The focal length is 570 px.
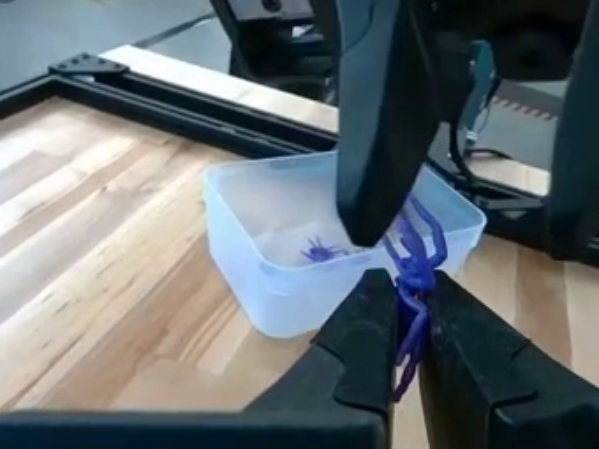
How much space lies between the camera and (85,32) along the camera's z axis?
3341 millimetres

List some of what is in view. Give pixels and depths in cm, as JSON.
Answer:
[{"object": "small purple spider", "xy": [406, 277], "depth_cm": 10.0}]

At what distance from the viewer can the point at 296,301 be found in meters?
0.364

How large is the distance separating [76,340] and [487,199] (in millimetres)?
371

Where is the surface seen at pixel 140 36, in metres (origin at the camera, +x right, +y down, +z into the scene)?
(-0.934, -1.116, 3.422)

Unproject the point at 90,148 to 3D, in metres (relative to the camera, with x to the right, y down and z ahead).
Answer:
(-0.194, -0.072, 0.552)

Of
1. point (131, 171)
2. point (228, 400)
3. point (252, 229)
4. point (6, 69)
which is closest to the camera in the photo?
point (228, 400)

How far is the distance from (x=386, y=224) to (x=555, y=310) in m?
0.404

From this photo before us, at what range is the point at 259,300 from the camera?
368 millimetres

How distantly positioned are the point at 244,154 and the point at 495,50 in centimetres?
44.4

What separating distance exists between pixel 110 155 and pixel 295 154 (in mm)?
173

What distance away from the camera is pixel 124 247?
439 millimetres

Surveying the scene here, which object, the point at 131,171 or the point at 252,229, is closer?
the point at 252,229

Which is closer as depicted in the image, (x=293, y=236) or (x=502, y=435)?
(x=502, y=435)

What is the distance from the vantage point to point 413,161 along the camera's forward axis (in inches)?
4.46

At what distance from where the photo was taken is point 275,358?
1.215ft

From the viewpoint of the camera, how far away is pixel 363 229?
0.097 meters

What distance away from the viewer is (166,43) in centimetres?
339.1
